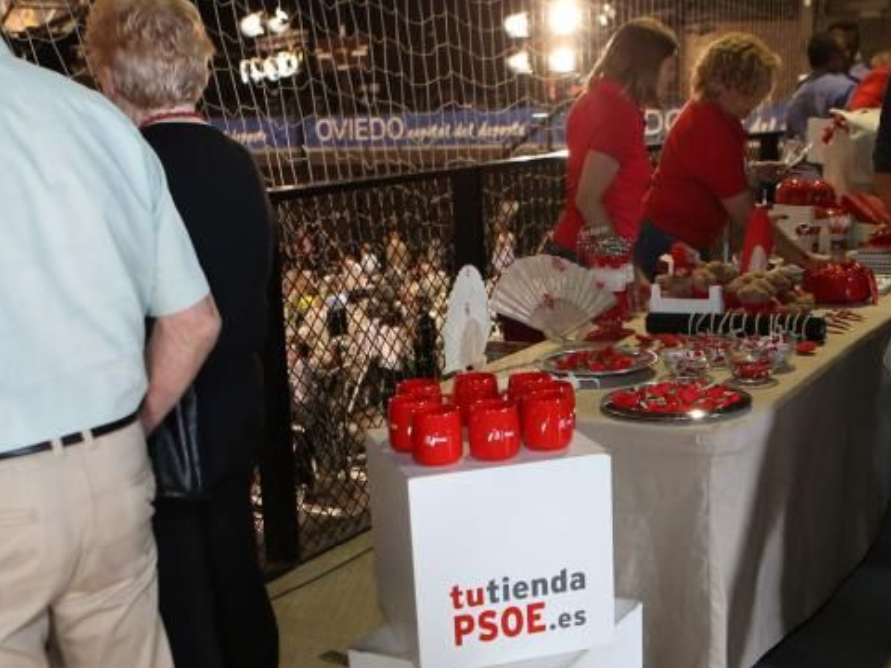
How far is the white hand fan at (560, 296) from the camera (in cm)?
285.0
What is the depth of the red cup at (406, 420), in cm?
183.9
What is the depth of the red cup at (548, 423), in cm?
182.5
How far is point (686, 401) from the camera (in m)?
2.167
